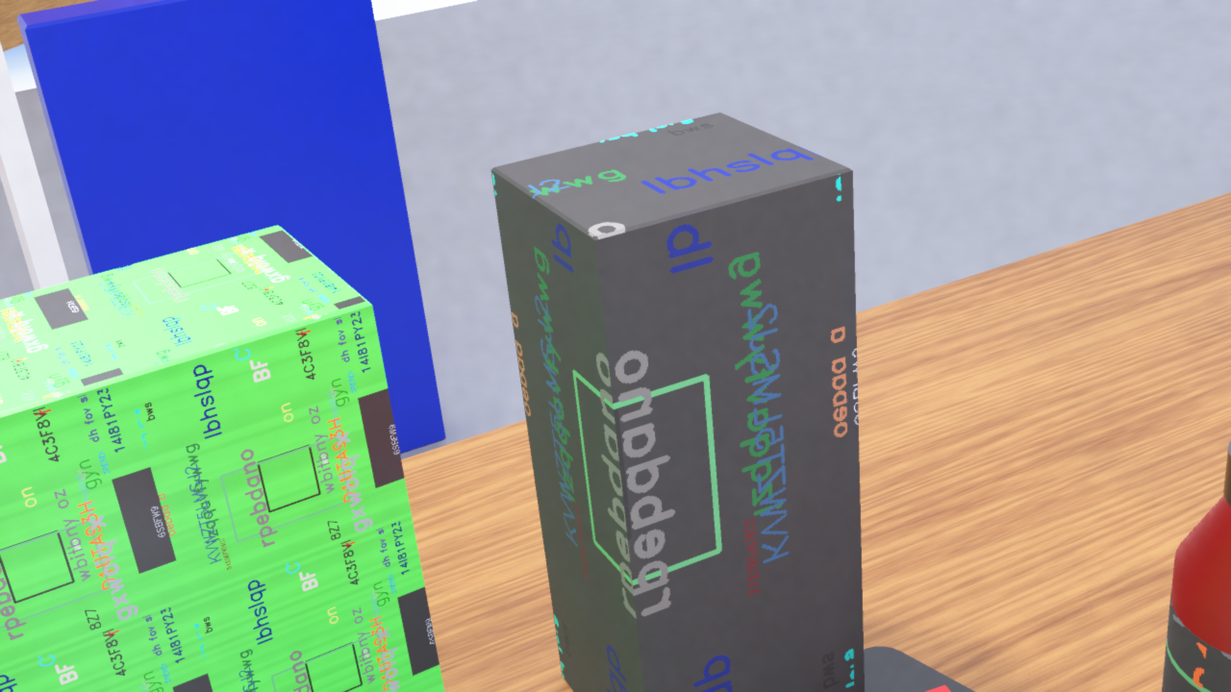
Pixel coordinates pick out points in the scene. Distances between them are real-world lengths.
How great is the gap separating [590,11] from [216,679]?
4.370 meters

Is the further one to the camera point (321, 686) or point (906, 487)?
point (906, 487)

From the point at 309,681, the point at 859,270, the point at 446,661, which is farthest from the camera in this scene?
the point at 859,270

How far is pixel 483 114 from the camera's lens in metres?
3.568

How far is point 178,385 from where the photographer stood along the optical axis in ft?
0.899

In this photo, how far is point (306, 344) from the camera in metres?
0.285

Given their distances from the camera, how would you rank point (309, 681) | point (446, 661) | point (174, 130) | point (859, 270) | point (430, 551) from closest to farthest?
point (309, 681) → point (446, 661) → point (430, 551) → point (174, 130) → point (859, 270)

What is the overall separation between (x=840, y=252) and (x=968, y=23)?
3.762m

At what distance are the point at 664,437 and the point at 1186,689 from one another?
0.155m

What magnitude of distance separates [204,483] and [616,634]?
0.551ft

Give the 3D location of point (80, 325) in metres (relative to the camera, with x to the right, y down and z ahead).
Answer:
(-0.111, -0.004, 0.292)

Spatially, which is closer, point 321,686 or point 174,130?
point 321,686

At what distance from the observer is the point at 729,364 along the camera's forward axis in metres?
0.380

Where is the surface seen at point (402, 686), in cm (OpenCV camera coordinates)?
(-4.9, 7.9, 32.6)

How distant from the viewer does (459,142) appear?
11.068ft

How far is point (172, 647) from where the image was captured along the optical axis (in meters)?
0.293

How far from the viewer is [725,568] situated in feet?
1.332

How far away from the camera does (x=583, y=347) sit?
376 mm

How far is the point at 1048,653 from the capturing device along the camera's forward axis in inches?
18.64

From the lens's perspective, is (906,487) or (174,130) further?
(174,130)

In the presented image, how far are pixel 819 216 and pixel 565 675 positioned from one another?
0.193 metres

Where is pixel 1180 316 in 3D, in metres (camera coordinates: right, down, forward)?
(0.275, -0.014, 0.687)

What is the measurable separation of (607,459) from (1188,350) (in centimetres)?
38.3
